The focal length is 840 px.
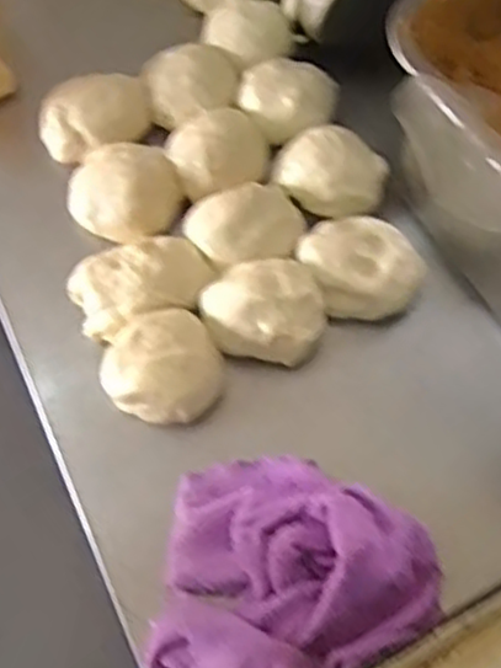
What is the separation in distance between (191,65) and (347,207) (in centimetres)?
16.1

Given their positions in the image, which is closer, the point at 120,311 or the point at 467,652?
the point at 467,652

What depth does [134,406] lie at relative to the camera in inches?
20.00

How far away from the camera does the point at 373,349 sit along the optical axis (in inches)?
21.77

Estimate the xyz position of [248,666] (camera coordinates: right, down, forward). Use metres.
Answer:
(-0.001, 0.170, 0.435)

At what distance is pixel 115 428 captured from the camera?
1.726 ft

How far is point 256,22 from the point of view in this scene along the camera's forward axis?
63.3 centimetres

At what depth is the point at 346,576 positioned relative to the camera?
0.43 m

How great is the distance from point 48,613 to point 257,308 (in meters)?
0.94

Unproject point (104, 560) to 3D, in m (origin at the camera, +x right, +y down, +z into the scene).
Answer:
(-0.084, 0.130, 0.488)

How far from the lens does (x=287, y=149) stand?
58.3 centimetres

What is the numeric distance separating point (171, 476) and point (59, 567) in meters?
0.91

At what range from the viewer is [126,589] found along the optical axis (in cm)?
48.2

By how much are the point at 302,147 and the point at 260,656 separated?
12.87 inches

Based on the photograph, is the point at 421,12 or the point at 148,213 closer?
the point at 421,12

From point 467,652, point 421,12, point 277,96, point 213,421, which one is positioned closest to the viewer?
point 467,652

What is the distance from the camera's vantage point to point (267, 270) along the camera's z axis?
52.5 centimetres

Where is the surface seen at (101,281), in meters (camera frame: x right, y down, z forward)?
(-0.096, -0.034, 0.539)

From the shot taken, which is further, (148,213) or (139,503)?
(148,213)

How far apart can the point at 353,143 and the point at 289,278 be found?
11.1 cm

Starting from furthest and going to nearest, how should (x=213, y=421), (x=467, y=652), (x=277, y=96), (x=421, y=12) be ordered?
1. (x=277, y=96)
2. (x=213, y=421)
3. (x=421, y=12)
4. (x=467, y=652)

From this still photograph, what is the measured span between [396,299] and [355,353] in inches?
1.80

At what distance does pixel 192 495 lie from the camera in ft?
1.62
